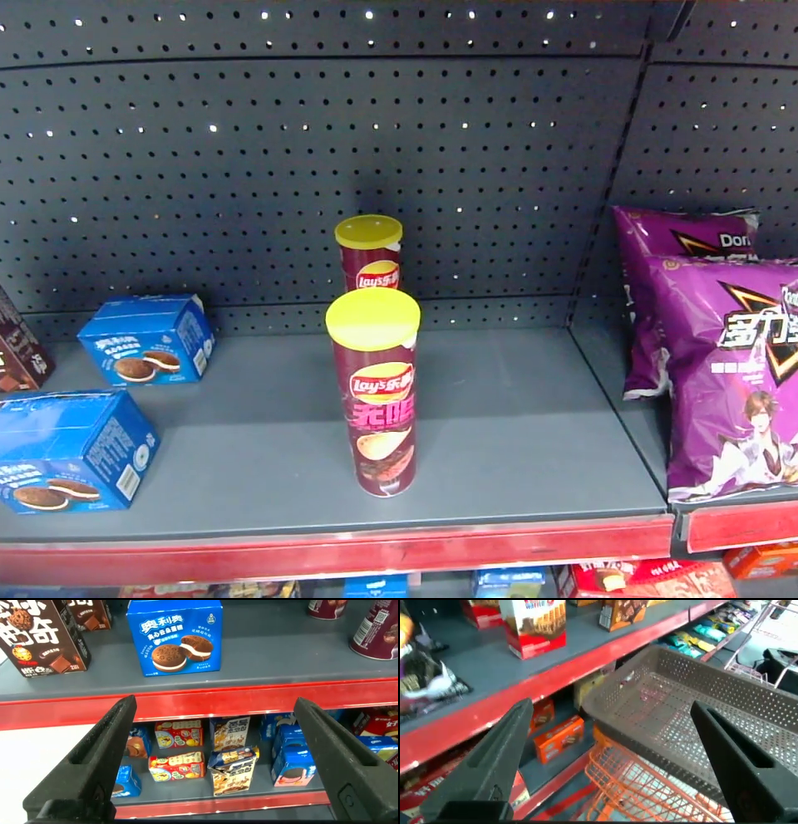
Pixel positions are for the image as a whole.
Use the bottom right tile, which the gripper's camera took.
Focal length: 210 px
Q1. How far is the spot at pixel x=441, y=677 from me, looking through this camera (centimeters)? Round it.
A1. 26 centimeters

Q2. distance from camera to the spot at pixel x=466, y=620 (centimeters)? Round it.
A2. 45 centimeters

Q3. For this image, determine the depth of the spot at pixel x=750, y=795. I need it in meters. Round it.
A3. 0.08 meters

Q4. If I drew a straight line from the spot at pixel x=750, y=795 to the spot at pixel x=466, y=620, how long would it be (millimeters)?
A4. 565 millimeters

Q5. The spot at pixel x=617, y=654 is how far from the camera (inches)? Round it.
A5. 19 inches

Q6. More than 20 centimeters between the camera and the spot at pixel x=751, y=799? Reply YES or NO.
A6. NO

